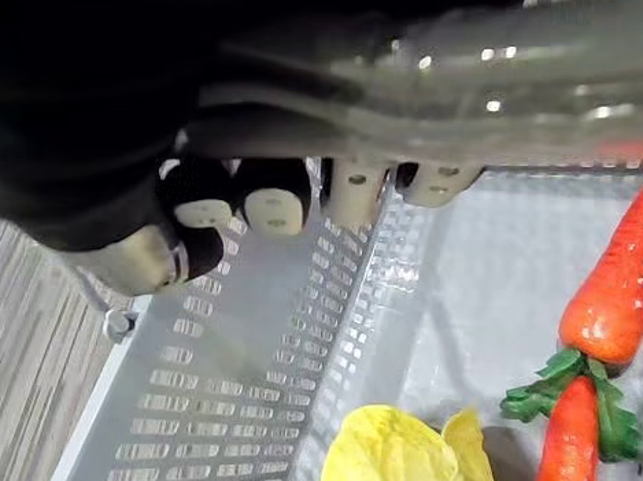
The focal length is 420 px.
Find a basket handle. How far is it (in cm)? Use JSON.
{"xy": [506, 85], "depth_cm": 5.5}
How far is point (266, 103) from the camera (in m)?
0.067
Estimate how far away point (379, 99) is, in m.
0.061
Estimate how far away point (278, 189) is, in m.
0.094
